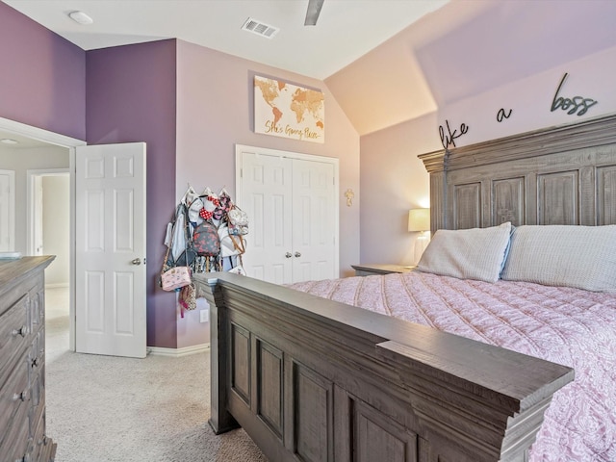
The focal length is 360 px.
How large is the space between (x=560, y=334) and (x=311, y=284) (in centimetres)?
120

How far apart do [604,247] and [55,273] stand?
8.39m

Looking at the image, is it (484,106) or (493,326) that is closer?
(493,326)

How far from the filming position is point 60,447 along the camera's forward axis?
6.40ft

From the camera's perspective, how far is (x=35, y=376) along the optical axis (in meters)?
1.51

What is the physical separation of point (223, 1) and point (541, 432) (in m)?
3.20

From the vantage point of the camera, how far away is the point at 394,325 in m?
0.94

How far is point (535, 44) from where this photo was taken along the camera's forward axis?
2.72m

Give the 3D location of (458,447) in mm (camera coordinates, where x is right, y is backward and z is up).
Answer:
(284, -670, -408)

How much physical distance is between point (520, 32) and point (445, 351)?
2978 millimetres

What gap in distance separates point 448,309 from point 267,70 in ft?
11.2

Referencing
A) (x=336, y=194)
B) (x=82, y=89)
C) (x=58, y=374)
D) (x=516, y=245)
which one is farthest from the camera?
(x=336, y=194)

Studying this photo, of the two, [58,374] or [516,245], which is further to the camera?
[58,374]

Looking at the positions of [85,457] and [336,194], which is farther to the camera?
[336,194]

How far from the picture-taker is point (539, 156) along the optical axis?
278 cm

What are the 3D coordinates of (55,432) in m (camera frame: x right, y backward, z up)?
(-1.49, -2.09, -1.19)

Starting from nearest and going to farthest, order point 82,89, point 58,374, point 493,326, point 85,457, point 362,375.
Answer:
1. point 362,375
2. point 493,326
3. point 85,457
4. point 58,374
5. point 82,89

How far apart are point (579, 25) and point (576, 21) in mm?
39

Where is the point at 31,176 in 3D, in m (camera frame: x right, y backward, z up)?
(-4.06, -5.21, 0.80)

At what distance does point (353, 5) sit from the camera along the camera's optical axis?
2.81 m

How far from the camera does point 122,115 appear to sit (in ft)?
11.5

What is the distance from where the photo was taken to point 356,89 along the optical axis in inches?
163

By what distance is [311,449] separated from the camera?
1.27m
